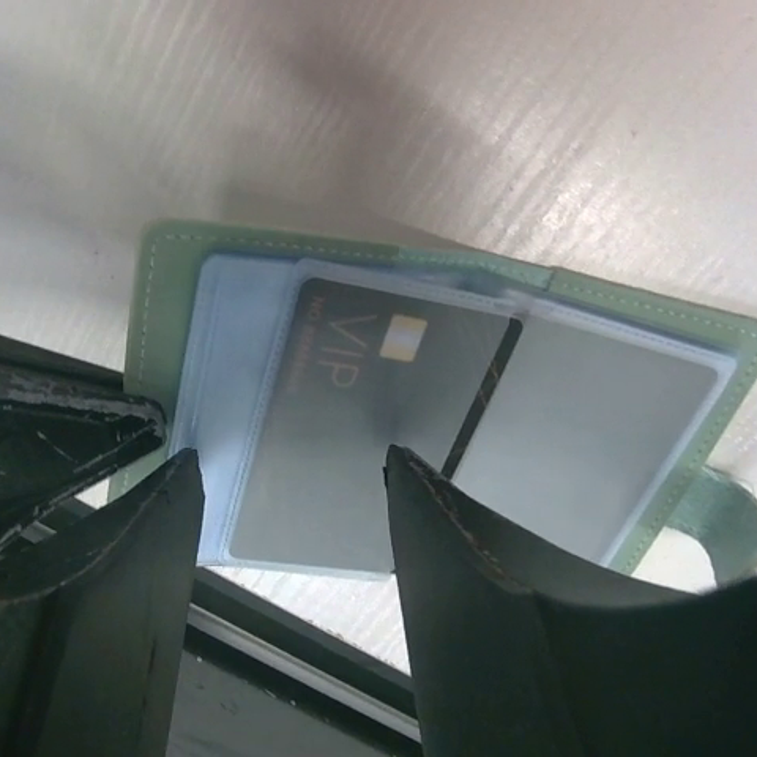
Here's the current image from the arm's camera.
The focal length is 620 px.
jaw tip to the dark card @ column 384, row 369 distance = 3 cm
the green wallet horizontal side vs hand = right
